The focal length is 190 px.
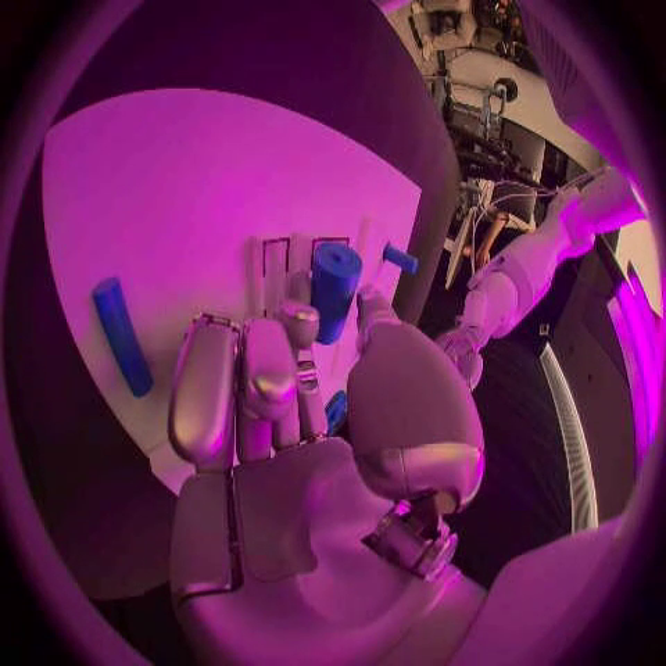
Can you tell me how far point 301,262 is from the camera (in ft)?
0.410

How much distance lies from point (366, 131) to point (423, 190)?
19.7 centimetres

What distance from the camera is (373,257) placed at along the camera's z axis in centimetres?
21.4

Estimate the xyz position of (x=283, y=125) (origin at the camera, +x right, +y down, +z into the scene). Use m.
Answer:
(-0.027, -0.100, 0.085)

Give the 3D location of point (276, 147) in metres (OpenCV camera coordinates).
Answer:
(-0.031, -0.089, 0.089)

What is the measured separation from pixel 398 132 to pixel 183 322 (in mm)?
255

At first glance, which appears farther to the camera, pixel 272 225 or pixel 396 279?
pixel 396 279

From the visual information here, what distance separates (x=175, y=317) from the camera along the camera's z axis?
0.085 m

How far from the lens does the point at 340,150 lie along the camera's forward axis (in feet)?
0.399

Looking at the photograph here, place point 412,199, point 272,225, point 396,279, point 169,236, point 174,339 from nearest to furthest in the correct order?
point 169,236, point 174,339, point 272,225, point 412,199, point 396,279

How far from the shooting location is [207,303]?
0.323ft

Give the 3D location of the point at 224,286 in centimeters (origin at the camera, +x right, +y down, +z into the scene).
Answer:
(-6.4, -2.3, 10.3)

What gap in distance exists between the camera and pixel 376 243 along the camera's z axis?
209mm

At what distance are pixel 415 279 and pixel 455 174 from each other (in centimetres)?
31.4

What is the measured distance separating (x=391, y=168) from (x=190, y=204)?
20.6cm

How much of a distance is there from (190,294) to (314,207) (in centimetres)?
9.8

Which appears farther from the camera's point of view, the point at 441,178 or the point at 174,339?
the point at 441,178

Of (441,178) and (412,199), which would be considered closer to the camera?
(412,199)

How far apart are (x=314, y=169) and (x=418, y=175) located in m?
0.217

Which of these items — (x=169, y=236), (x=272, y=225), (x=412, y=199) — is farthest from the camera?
(x=412, y=199)

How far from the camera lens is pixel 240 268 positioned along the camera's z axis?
10.7 centimetres

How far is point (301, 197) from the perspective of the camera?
11.8 cm

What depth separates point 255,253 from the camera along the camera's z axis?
0.111 metres
